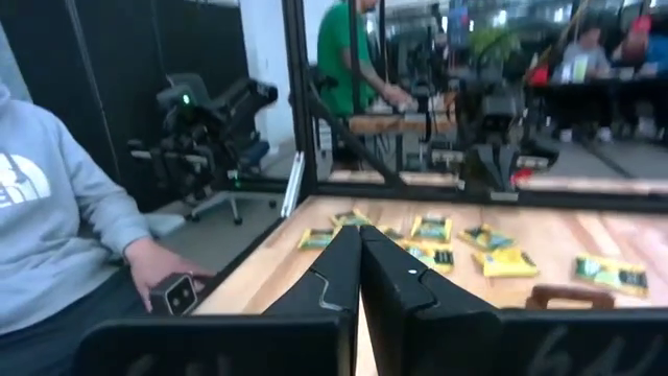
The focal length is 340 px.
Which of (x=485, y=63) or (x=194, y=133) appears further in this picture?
(x=194, y=133)

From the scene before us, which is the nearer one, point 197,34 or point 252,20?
point 197,34

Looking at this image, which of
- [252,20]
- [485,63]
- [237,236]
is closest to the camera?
[485,63]

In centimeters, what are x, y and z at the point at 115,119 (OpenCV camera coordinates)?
(-160.6, -49.8, 248.4)

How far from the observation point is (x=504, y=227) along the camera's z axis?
23.08 inches

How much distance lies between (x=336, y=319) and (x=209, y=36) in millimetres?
3603

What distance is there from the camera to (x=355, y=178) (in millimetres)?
851

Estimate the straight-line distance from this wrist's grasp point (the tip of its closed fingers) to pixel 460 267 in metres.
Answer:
0.430

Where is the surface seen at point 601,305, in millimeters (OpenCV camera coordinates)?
(254, 112, 318)

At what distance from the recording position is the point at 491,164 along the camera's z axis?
1.590 feet

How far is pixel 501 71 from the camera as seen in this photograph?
1.717ft

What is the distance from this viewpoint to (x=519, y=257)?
1.619 ft

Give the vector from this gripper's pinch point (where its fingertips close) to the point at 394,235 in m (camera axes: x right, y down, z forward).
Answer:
(0.096, 0.066, 0.487)

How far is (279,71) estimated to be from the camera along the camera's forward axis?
3.835m

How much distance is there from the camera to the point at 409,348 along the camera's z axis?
0.059m

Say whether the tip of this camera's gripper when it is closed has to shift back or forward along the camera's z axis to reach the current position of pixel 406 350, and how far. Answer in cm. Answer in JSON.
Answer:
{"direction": "back", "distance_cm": 4.9}

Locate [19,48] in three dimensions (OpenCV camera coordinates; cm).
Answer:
(-184.4, -81.4, 197.9)

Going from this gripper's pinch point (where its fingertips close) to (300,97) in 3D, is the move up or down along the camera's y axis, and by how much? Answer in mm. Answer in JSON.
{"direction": "up", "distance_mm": 208}

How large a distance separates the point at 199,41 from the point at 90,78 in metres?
1.057

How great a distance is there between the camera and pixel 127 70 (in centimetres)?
252.0

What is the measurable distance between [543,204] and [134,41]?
2910 millimetres

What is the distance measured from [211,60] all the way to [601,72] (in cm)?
366.3

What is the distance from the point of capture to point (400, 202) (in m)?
0.729

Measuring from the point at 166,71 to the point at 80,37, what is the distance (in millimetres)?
644

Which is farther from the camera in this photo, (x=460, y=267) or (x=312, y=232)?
(x=312, y=232)

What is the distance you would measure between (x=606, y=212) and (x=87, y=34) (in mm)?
2913

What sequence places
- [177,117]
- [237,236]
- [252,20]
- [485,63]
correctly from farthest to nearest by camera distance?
[252,20] → [237,236] → [177,117] → [485,63]
